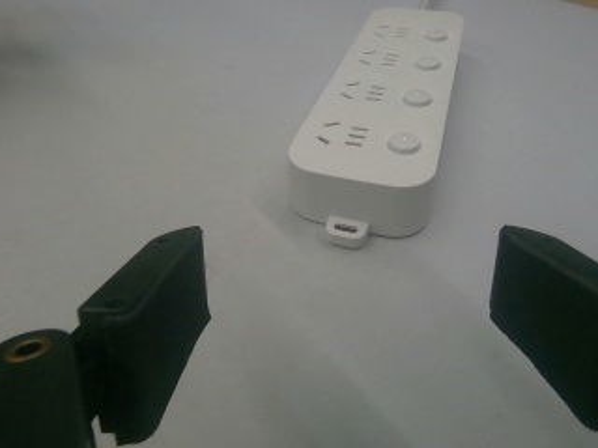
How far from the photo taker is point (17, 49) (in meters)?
0.35

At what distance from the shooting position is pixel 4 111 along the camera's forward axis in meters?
0.28

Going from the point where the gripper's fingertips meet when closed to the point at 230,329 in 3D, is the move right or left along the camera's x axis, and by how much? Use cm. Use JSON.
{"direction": "left", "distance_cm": 3.7}

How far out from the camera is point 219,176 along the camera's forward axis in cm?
22.2

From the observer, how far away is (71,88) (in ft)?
0.99

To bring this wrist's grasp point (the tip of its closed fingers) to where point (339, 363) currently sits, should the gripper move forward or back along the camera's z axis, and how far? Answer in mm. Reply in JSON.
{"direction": "forward", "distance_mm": 33}

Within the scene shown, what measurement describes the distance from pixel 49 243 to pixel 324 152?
0.447 feet

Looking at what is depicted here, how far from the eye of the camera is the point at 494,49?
31.2 centimetres

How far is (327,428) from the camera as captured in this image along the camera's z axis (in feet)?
0.43

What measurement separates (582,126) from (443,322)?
0.560 ft

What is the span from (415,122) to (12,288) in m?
0.20

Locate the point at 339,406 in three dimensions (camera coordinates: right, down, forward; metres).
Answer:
(0.013, 0.061, 0.135)

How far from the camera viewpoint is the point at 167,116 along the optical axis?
0.27 m

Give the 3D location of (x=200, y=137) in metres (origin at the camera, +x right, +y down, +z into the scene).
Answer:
(-0.060, -0.053, 0.249)

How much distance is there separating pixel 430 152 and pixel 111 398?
0.15m

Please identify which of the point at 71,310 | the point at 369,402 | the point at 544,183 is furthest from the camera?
the point at 544,183

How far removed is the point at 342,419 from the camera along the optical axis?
0.13 meters

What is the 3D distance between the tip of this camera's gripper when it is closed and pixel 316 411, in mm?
60

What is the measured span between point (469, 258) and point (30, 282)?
19.1 cm

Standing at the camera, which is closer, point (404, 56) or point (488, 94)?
point (404, 56)

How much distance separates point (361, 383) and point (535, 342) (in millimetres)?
69

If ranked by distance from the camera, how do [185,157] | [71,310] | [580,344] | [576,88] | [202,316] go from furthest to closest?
[576,88], [185,157], [71,310], [202,316], [580,344]

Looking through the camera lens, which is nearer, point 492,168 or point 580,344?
point 580,344

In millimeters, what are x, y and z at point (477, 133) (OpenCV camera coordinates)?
(105, -53, 237)

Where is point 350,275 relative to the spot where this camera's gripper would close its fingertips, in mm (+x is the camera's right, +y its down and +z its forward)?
(11, 15, 59)

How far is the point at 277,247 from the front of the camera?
185 millimetres

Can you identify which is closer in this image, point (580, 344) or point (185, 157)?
point (580, 344)
